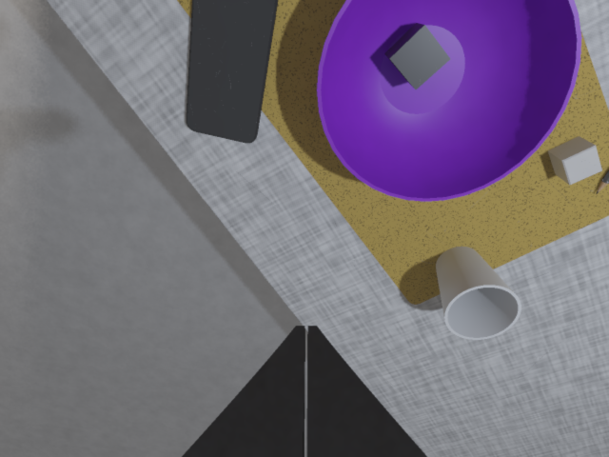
> Can you see whether the cup at (476, 305) or the cube at (575, 160) is farther from the camera?
My answer is the cup.
> how far away is pixel (337, 47) from the camera in this shot
Report lengths in cm.
Approximately 31.4 centimeters.
> What distance is the phone at (228, 66) from the camera at? Report lengths in cm.
36.1 centimeters from the camera.
> Which of pixel (596, 206) and the block at (417, 55) is the camera farther from?
Pixel (596, 206) is farther.
> Quick sanity check: the bowl at (460, 105) more than 90 centimeters out from the camera? (yes/no)
no
